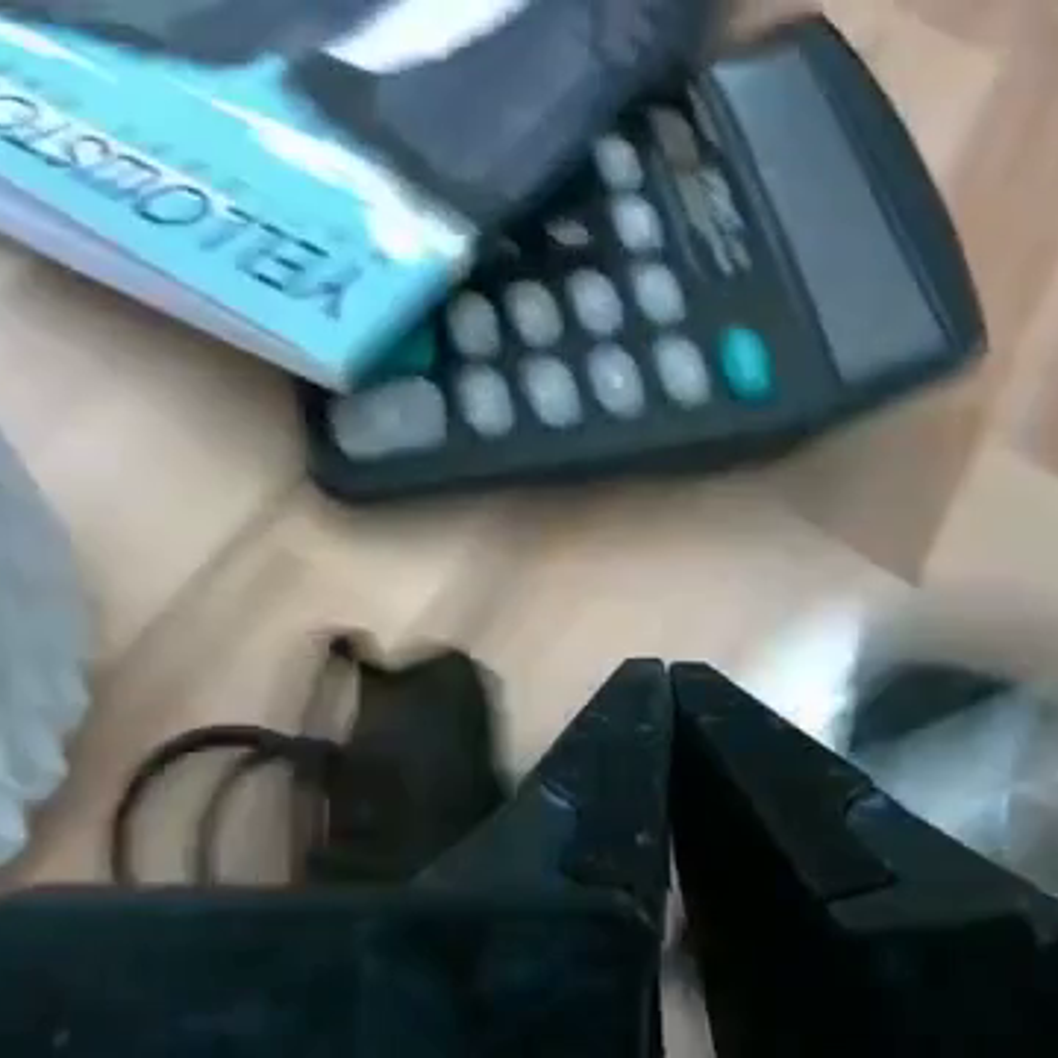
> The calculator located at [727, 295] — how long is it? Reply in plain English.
It comes to about 5.8 in.
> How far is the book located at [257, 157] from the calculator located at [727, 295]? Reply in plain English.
About 4.3 in.
